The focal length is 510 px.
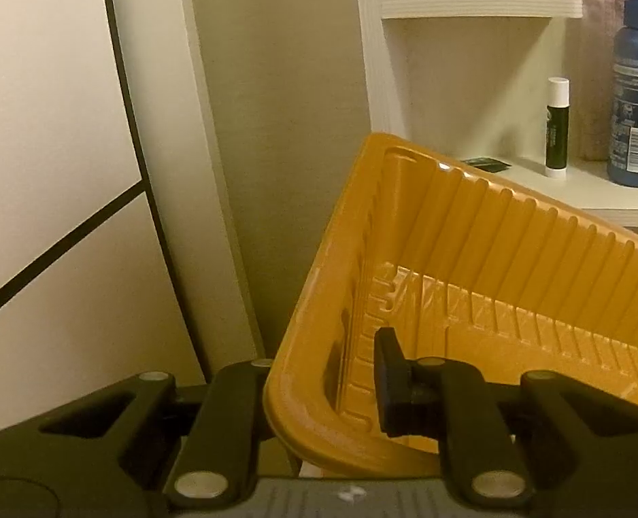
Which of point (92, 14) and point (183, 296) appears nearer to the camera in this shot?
point (92, 14)

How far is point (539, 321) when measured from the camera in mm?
287

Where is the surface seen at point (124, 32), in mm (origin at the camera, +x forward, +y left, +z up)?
(364, 163, 181)

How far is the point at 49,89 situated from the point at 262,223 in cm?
23.5

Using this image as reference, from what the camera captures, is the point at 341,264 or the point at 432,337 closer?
the point at 341,264

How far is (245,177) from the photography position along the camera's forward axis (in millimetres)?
455

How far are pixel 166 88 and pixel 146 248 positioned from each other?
13.9 centimetres

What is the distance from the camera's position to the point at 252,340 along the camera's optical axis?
497 mm

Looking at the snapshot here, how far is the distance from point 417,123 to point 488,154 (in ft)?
0.206

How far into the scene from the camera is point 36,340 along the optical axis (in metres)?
0.306

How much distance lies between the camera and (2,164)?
0.886 feet

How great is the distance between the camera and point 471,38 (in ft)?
1.116

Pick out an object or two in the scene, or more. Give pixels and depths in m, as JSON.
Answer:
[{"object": "orange tray", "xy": [534, 262], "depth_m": 0.280}]

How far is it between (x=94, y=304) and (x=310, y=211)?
20.9cm

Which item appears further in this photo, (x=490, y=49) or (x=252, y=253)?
(x=252, y=253)

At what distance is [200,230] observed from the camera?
1.454 ft

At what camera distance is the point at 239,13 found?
1.228ft

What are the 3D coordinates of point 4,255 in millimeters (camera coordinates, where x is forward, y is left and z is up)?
(278, 200, -2)
